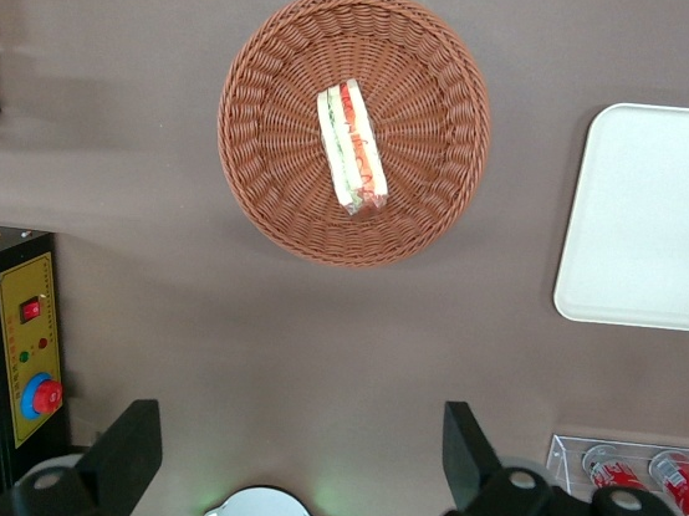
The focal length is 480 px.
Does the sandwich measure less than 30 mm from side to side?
no
